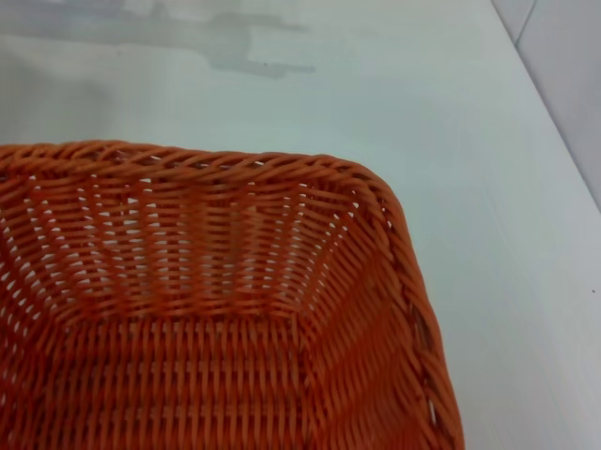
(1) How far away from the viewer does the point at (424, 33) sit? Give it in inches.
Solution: 22.3 inches
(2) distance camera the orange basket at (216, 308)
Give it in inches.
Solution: 12.2 inches
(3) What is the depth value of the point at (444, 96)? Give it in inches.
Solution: 19.6 inches
